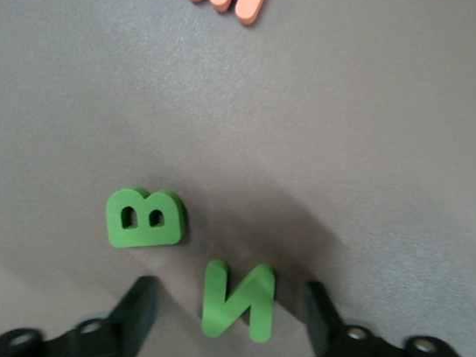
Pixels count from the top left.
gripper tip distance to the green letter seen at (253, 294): 2.7 cm
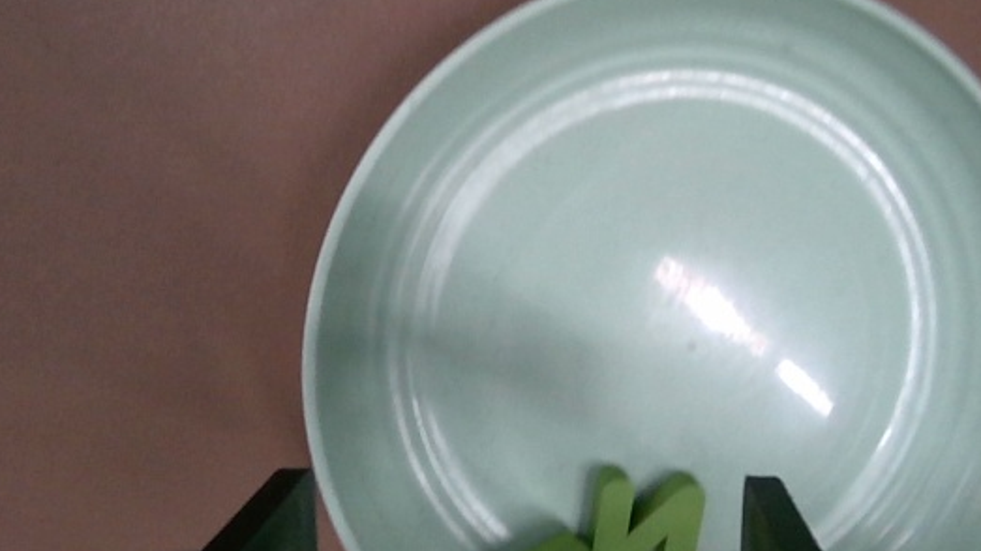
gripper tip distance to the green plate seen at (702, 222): 8.7 cm
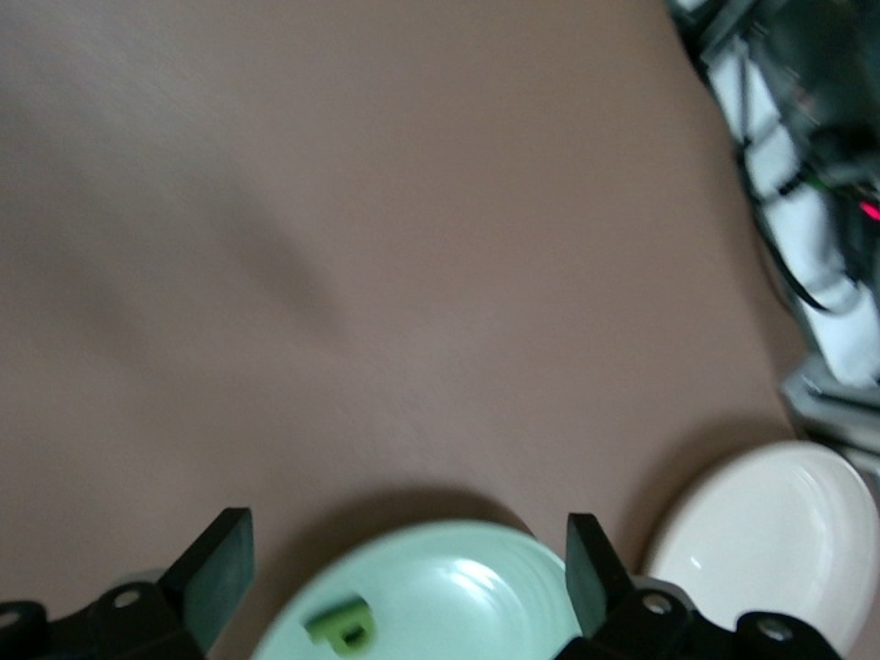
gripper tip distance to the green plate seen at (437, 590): 15.0 cm
